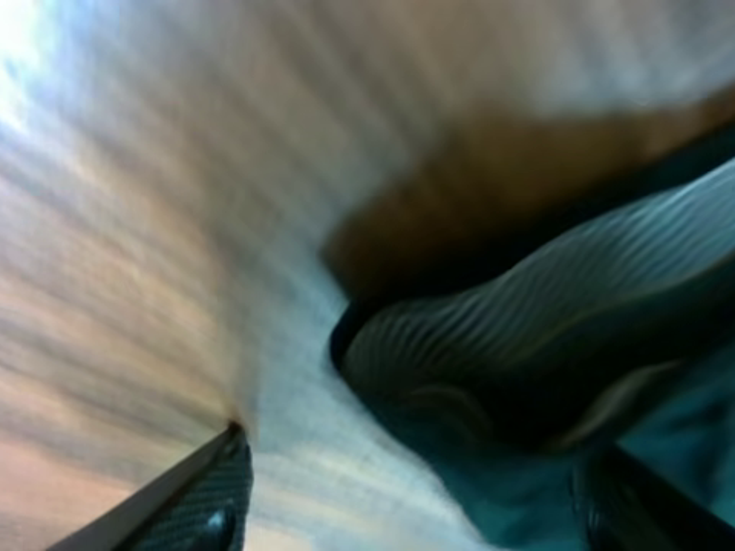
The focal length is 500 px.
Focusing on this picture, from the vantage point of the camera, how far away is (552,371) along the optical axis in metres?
0.082

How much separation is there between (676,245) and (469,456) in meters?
0.056

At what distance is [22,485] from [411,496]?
0.086 meters

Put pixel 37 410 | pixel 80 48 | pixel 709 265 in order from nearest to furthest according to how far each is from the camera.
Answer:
pixel 80 48 < pixel 709 265 < pixel 37 410

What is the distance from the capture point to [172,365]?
0.082 m

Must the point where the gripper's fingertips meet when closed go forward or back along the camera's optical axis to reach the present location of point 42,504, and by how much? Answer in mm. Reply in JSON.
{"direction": "forward", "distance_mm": 19}

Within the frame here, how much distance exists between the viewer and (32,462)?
0.100m

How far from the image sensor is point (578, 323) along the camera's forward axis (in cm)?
7.5

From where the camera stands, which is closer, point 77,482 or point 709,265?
point 709,265

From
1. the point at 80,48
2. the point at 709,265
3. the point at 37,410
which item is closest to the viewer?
the point at 80,48

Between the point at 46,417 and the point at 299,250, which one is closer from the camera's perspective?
the point at 299,250

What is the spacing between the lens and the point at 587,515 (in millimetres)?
83

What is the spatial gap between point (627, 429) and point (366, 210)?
75 millimetres

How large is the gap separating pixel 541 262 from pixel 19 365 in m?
0.078

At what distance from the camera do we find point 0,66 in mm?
48

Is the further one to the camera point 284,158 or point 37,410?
point 37,410

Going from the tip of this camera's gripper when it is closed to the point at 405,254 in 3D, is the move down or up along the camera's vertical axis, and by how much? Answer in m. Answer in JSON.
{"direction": "up", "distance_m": 0.037}

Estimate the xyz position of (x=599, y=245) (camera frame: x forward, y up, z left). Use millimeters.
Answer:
(65, 4, -32)

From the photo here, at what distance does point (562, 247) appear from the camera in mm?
65

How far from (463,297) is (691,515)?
0.131 ft

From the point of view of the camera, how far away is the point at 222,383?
0.086 metres

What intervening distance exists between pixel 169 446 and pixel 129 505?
34 mm

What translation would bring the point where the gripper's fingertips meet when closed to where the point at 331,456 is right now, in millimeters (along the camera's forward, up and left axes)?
(14, -5, 16)

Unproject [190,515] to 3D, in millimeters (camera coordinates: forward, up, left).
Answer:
(73, -34, 25)

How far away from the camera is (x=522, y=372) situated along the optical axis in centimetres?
8.1

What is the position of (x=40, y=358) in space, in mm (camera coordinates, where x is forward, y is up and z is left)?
(78, -12, 48)

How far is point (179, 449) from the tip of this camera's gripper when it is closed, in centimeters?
4.5
